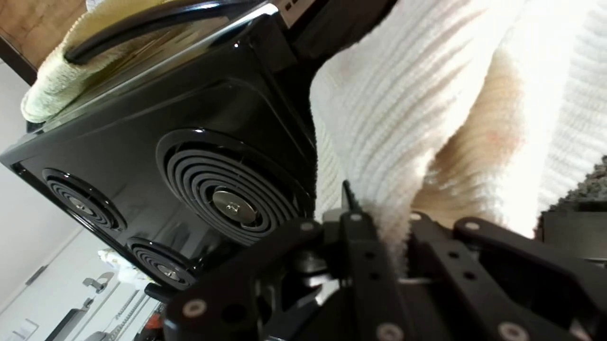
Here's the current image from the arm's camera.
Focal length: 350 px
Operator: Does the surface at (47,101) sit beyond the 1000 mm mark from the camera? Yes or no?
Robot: no
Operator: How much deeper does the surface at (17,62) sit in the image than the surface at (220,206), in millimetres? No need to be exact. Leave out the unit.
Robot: 1764
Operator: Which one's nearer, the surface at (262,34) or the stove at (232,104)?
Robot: surface at (262,34)
